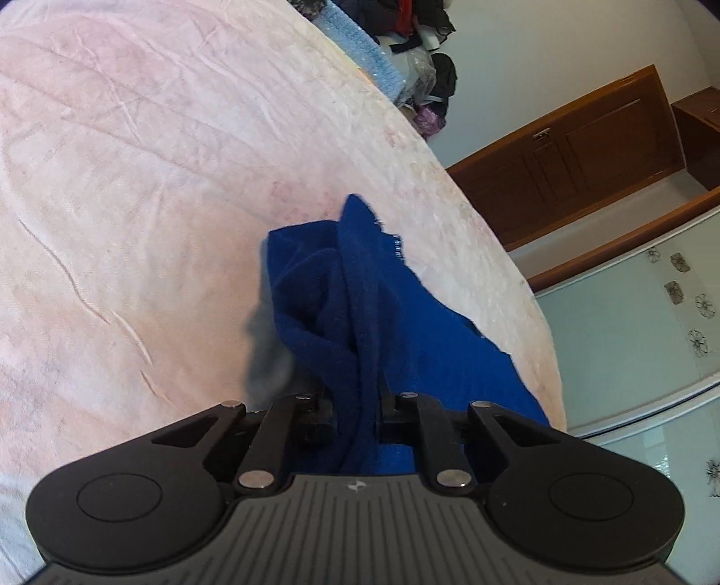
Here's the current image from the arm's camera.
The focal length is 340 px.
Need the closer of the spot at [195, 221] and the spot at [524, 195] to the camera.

the spot at [195, 221]

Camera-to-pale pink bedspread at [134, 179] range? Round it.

about 6 in

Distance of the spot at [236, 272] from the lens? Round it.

about 7 in

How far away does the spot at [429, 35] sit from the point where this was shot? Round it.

about 51 in

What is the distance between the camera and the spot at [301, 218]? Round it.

about 9 in

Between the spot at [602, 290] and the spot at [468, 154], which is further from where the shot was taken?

the spot at [468, 154]

